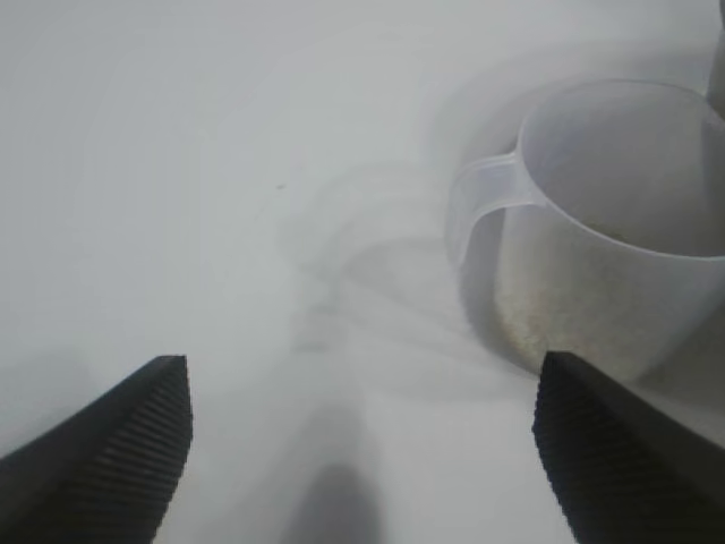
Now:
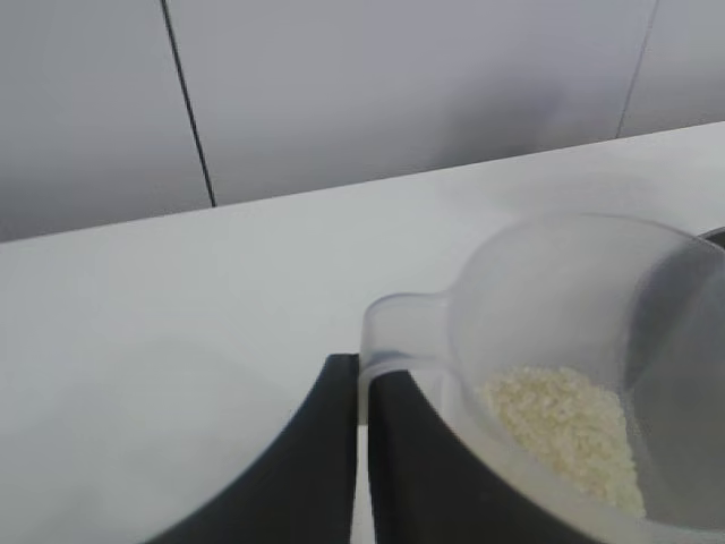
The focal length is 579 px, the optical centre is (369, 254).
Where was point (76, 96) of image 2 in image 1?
out of view
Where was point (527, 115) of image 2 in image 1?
out of view
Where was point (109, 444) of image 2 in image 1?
[132, 155]
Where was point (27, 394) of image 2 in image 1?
[47, 110]
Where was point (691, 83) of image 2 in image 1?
out of view
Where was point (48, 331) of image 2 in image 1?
[67, 60]
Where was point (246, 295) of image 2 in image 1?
[278, 43]
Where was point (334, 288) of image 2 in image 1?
[374, 43]
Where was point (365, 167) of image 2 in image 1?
out of view
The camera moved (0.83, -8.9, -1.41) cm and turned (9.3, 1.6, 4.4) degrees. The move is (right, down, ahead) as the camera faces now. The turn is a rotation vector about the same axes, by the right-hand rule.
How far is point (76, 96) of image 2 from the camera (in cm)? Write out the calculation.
Same point in image 1: out of view, so can't triangulate
Depth by eye: about 43.0 cm
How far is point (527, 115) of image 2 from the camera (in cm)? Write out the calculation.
Same point in image 1: out of view, so can't triangulate
Depth by eye: about 54.5 cm
